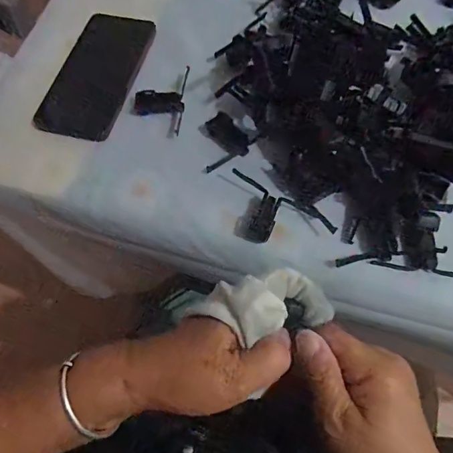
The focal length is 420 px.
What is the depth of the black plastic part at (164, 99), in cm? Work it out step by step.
Edges: (133, 113), (190, 67)
Physical size across the line of sight ≈ 7.4 cm
Apparent size = sqrt((190 - 133)^2 + (113 - 67)^2) = 73 px
Depth = focal length * physical size / apparent size = 420 * 7.4 / 73 = 42.6 cm
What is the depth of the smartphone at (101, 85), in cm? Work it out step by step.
Edges: (127, 17), (67, 136)
Physical size across the line of sight ≈ 14.1 cm
Apparent size = sqrt((127 - 67)^2 + (136 - 17)^2) = 133 px
Depth = focal length * physical size / apparent size = 420 * 14.1 / 133 = 44.5 cm
